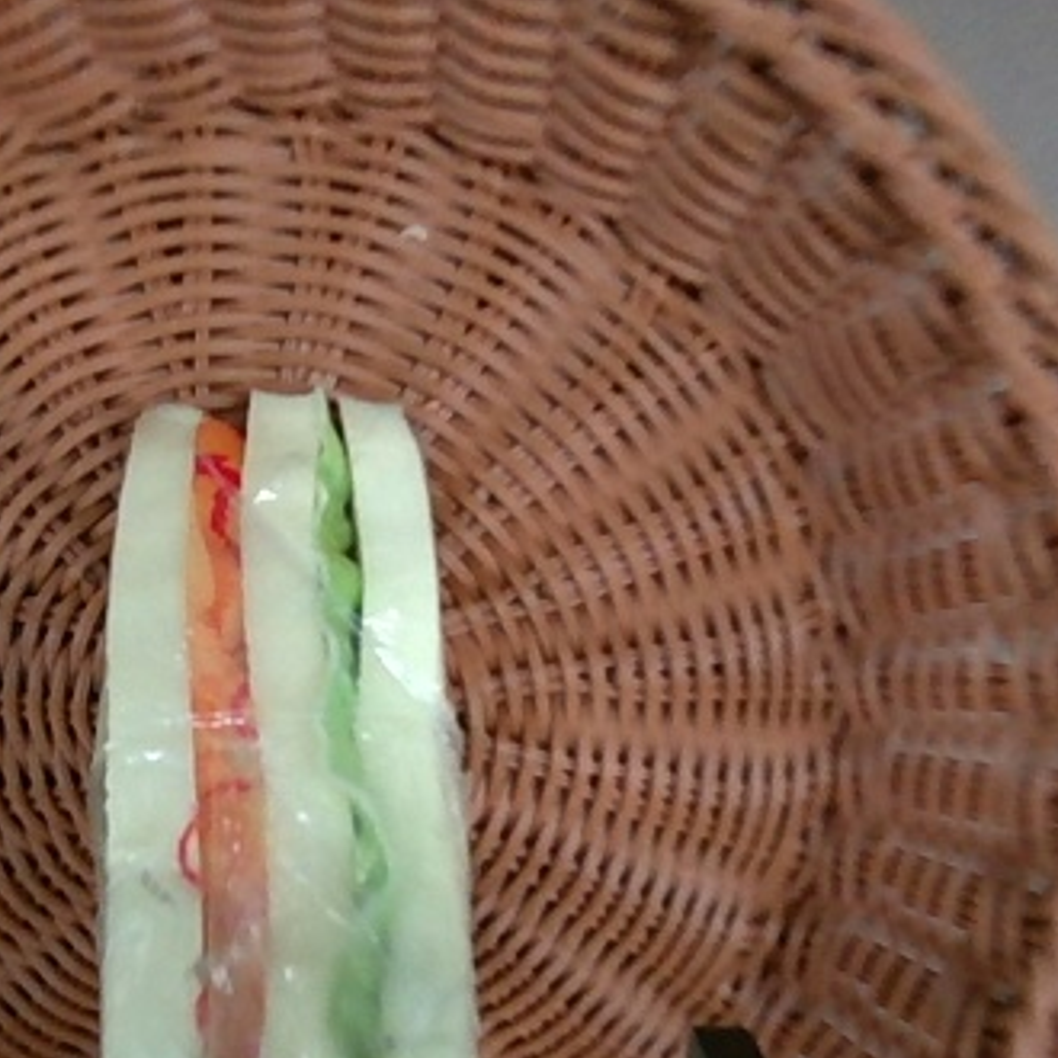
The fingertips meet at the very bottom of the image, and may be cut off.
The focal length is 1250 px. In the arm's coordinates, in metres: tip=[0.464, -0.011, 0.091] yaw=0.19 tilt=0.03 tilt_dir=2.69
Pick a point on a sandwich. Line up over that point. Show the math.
Sandwich: at (290, 928)
Where the gripper would land: (330, 1049)
Error right in the image ≈ -0.005 m
Error up in the image ≈ 0.018 m
Image right, in the arm's axes = (cos(yaw), sin(yaw)) = (cos(0.19), sin(0.19)) = (0.982, 0.189)
Image up, in the arm's axes = (-sin(yaw), cos(yaw)) = (-0.189, 0.982)
Move = error right × image right + error up × image up = -0.005 × (0.982, 0.189) + 0.018 × (-0.189, 0.982) = (-0.008, 0.017) m
New position = tip + move = (0.464, -0.011) + (-0.008, 0.017) = (0.456, 0.006) m
Distance to move = √((-0.008)² + 0.017²) = 0.019 m
Lined up before moving (within 0.02 m)? 0.019 < 0.02, so yes
